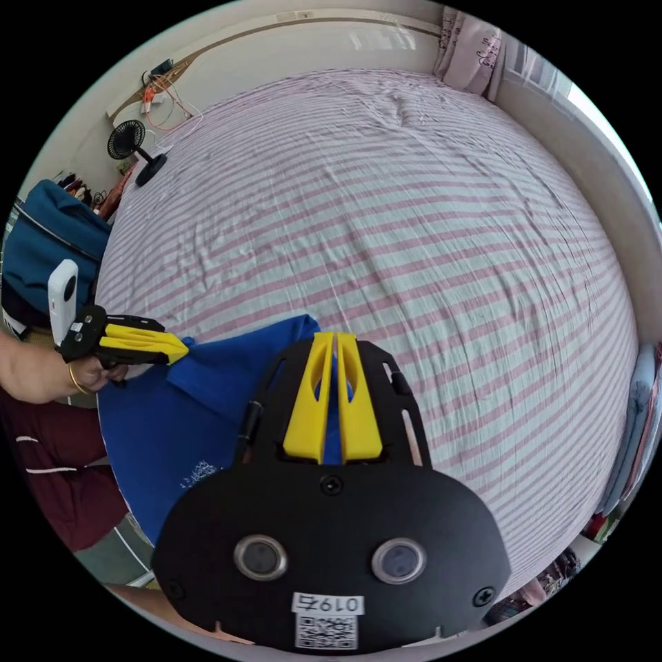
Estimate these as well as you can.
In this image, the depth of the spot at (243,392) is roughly 24.7 centimetres.
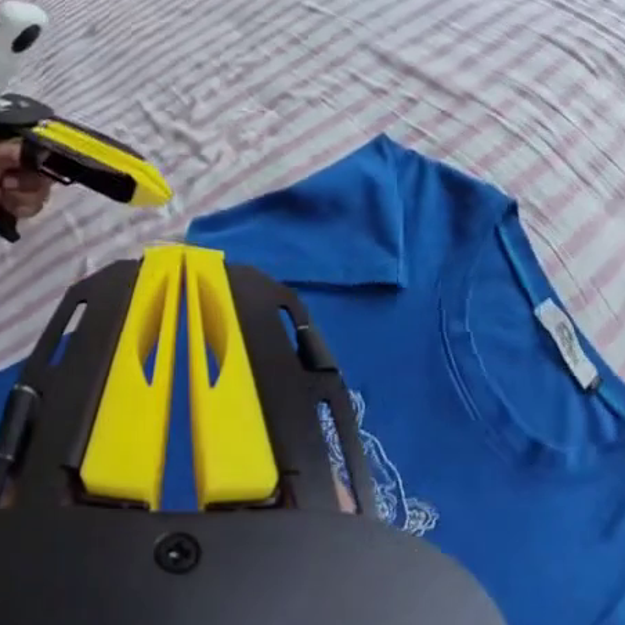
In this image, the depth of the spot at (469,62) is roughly 42.0 centimetres.
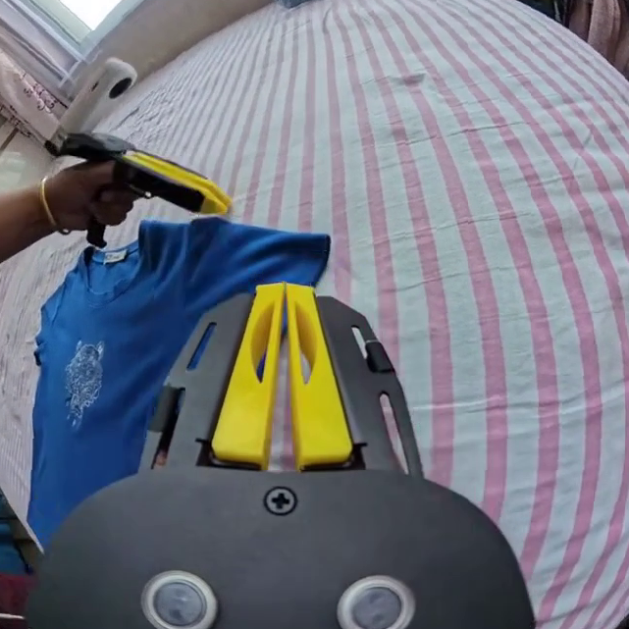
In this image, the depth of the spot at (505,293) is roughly 17.1 centimetres.
